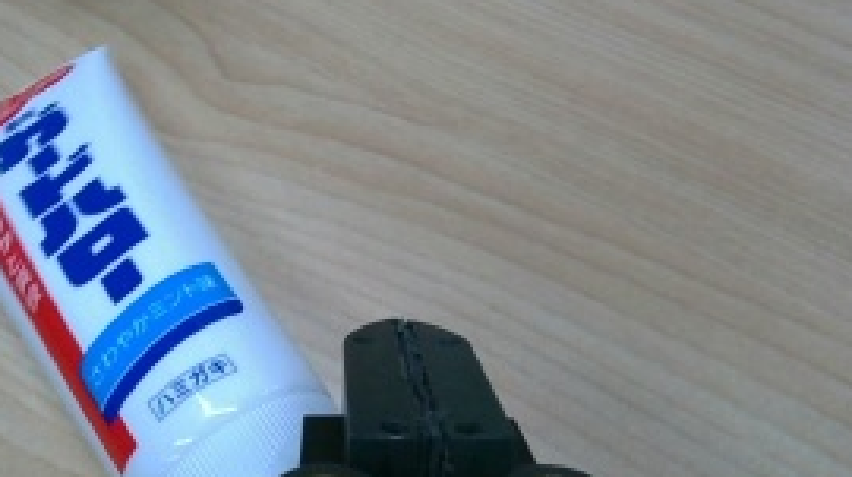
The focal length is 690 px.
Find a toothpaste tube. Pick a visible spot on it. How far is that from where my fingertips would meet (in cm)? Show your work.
Where the fingertips would meet: at (396, 374), depth ≈ 11.2 cm
Toothpaste tube: at (187, 386), depth ≈ 12.8 cm
Ahead = object depth - fingertip depth = 12.8 - 11.2 = 1.6 cm
Right of the fingertips ≈ -3.8 cm
Down from the fingertips ≈ 0.3 cm
Distance = √(ahead² + right² + down²) = √(1.6² + (-3.8)² + 0.3²) = 4.1 cm
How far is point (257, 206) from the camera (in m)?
0.173
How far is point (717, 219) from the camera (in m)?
0.162
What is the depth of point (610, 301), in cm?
15.5
